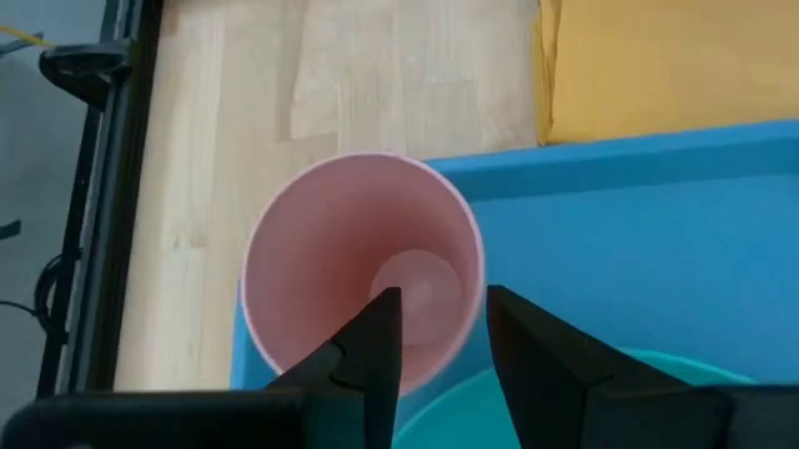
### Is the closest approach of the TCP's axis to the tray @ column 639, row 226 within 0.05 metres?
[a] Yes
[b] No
[b] No

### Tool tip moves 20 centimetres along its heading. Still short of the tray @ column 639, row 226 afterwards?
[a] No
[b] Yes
[a] No

